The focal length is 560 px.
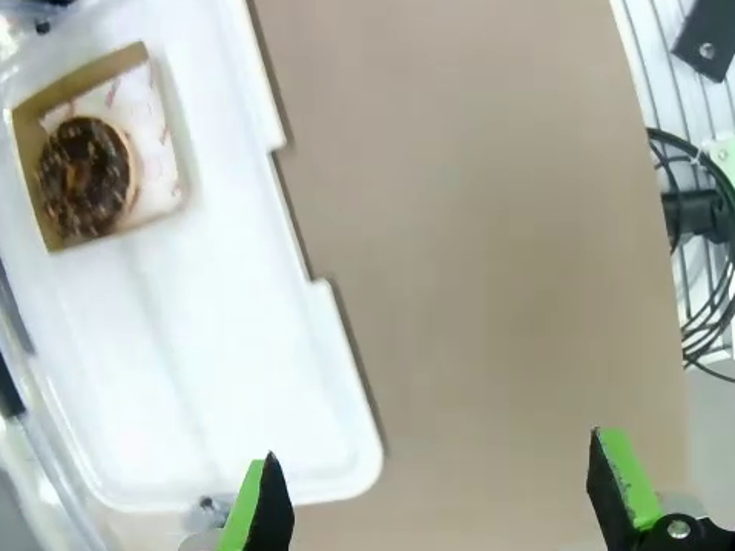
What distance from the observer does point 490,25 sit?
34.8 cm

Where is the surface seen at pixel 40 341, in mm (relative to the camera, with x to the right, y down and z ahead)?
(-301, 58, 449)

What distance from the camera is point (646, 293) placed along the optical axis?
0.379 m

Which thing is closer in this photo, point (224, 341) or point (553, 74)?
point (553, 74)

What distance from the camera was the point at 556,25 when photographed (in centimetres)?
34.1

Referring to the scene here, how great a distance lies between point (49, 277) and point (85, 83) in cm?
16.9

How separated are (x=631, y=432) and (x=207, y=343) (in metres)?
0.351

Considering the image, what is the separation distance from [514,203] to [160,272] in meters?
0.271

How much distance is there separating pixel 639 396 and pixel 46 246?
0.493 meters

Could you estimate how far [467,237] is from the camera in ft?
1.273

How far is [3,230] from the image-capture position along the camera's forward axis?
1.400 ft

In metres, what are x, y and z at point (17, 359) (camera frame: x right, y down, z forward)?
(-0.327, 0.076, 0.444)

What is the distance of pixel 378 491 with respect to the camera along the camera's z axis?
452mm

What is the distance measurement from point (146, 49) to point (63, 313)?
9.29 inches

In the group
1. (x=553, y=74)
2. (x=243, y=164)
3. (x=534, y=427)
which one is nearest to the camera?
(x=553, y=74)

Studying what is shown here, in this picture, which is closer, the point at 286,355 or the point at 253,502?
the point at 253,502

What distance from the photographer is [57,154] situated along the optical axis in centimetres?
38.1

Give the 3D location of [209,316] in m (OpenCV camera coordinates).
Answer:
(-0.122, 0.031, 0.418)

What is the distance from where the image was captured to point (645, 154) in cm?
35.4

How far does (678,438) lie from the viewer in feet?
1.330

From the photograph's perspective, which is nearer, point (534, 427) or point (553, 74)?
point (553, 74)

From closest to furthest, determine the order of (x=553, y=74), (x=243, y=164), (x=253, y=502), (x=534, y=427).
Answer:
(x=253, y=502)
(x=553, y=74)
(x=243, y=164)
(x=534, y=427)

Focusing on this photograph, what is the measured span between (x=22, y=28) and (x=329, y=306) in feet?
1.100
